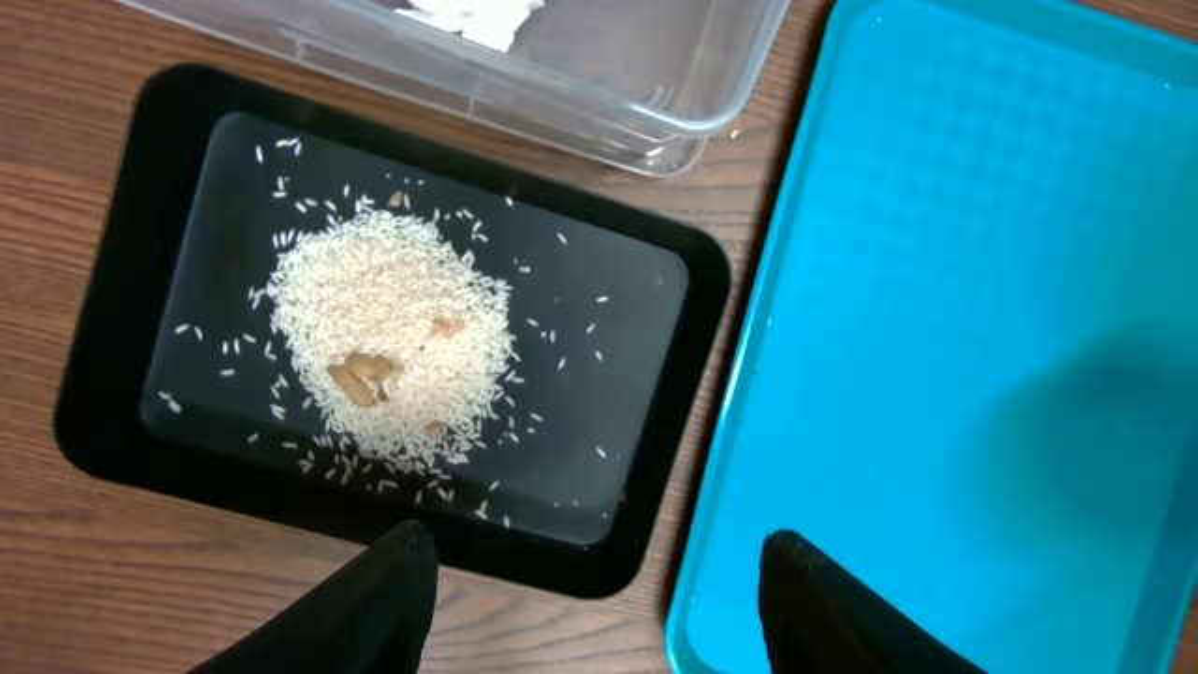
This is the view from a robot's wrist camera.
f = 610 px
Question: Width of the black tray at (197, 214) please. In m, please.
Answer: Approximately 0.273 meters.

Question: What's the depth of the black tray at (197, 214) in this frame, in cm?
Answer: I'd say 29.2 centimeters.

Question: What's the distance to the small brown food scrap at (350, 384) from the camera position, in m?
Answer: The small brown food scrap at (350, 384) sits about 0.305 meters away.

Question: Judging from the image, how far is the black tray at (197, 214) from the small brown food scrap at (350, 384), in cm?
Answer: Best guess: 10.9 centimeters.

